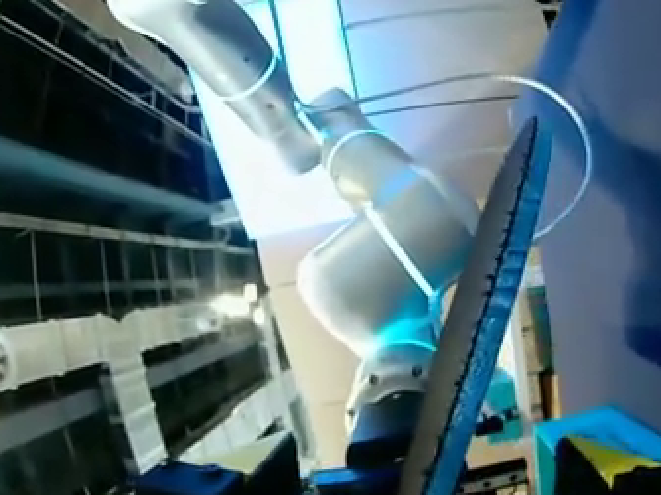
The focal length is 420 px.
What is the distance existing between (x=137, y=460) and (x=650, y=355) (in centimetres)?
500.7

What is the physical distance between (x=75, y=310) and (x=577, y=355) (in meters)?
4.575

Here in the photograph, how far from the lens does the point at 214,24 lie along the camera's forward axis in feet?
1.285

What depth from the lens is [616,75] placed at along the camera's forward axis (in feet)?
1.298

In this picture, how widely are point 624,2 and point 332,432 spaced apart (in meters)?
2.543

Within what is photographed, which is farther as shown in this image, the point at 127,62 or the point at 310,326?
the point at 127,62

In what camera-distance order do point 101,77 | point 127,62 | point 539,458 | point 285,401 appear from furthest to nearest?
1. point 285,401
2. point 127,62
3. point 101,77
4. point 539,458

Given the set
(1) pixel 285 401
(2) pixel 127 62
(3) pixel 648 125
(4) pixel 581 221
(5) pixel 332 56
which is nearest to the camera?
(3) pixel 648 125

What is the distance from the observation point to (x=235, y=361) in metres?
6.254

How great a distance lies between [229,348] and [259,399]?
894 mm

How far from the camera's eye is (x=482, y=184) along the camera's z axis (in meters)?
2.029

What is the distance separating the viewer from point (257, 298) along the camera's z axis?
265.12 inches

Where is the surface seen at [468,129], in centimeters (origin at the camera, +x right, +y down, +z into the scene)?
(68.9, -62.6, 202.0)

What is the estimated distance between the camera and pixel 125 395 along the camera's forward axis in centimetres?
413.5

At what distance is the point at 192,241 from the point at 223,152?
444.0 cm

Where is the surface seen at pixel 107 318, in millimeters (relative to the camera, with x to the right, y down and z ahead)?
(-2569, 717, 4205)

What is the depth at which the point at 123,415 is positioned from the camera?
158.58 inches

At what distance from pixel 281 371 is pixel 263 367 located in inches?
13.37

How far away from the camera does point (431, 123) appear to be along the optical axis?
2.062 m

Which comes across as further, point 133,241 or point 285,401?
point 285,401

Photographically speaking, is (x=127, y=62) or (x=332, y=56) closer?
(x=332, y=56)

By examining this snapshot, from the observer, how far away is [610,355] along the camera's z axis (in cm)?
52.4

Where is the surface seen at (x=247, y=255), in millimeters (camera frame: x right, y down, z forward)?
(-1375, 114, 6814)
